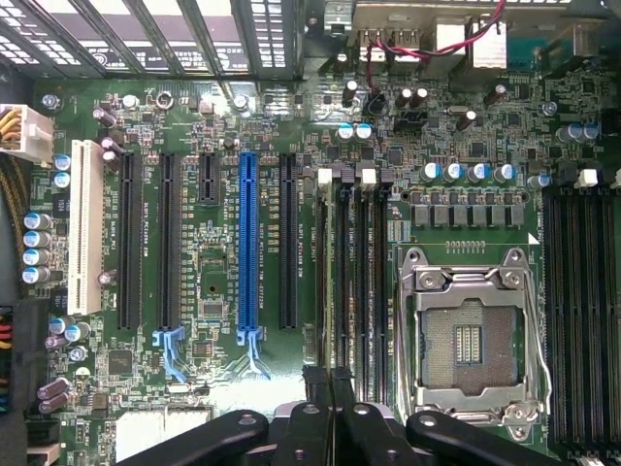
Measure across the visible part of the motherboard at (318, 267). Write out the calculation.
Actual size ≈ 27.2 cm
Edge pixels: (29, 274), (546, 263)
Size in pixels = sqrt((546 - 29)^2 + (274 - 263)^2) = 517 px
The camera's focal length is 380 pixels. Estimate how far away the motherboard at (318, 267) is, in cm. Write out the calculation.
Depth = focal length * actual size / size in pixels = 380 * 27.2 / 517 = 20.0 cm
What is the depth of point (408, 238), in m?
0.206
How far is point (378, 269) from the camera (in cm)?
20.3
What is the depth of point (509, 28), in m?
0.190
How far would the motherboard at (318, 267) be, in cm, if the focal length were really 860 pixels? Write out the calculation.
Depth = focal length * actual size / size in pixels = 860 * 27.2 / 517 = 45.2 cm
